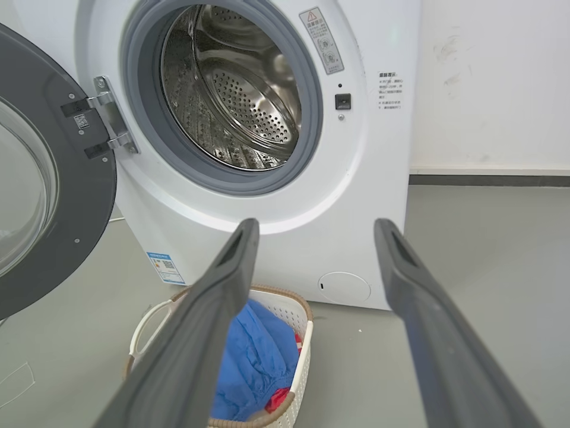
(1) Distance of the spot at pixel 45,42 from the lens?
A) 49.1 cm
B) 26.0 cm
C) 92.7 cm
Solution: A)
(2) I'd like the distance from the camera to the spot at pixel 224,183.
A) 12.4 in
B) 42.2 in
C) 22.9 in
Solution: C)
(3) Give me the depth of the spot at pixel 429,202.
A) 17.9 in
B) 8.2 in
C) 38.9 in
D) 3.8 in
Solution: C)
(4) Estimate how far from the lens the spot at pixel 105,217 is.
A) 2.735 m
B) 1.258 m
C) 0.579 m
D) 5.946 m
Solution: C)
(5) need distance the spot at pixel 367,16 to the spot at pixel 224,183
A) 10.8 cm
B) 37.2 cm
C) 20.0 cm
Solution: B)
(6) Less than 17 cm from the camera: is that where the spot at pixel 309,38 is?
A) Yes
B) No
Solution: B)
